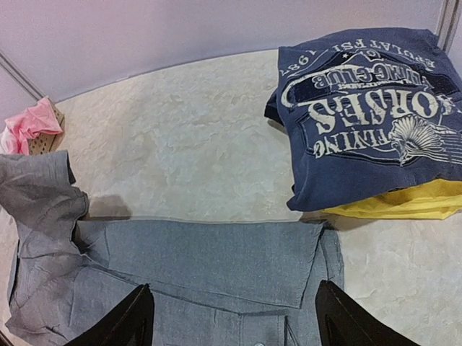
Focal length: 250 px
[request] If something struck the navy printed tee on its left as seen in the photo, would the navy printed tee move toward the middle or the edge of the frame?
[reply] The edge.
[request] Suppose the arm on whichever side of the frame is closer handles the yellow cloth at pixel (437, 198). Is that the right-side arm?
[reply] Yes.
